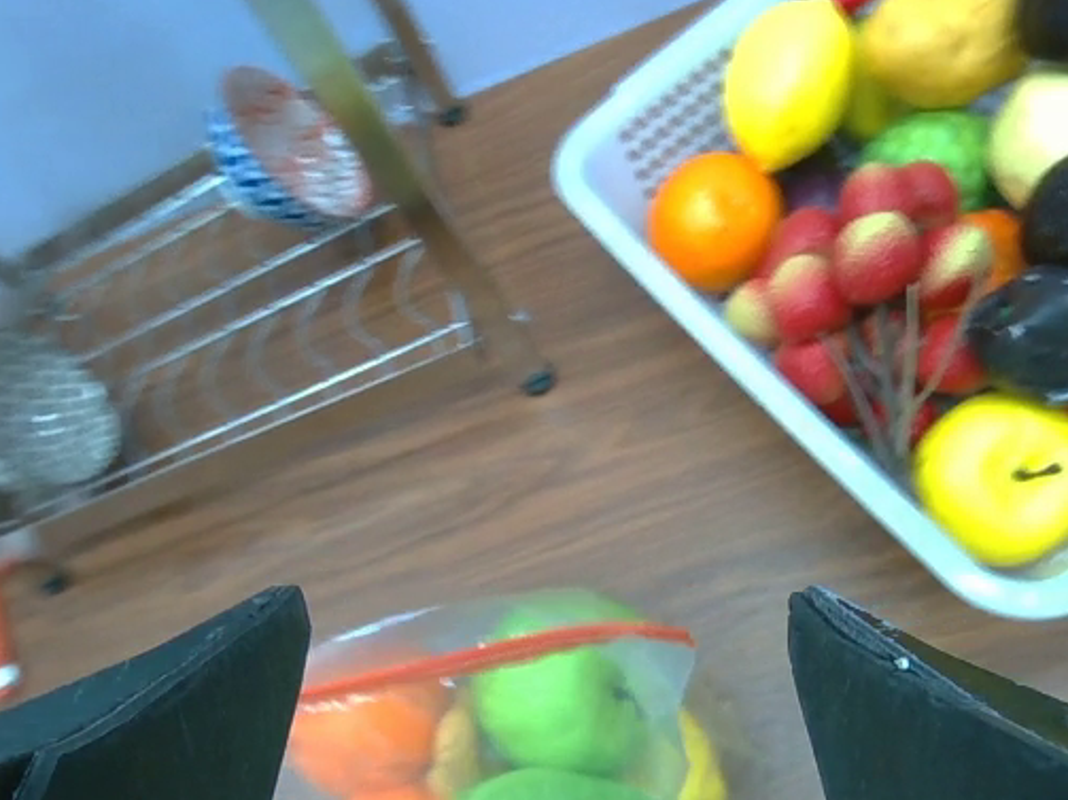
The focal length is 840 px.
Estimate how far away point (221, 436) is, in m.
0.60
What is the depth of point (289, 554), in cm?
55.2
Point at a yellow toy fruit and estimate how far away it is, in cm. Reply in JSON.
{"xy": [790, 71], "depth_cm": 42.9}
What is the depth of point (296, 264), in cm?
63.7
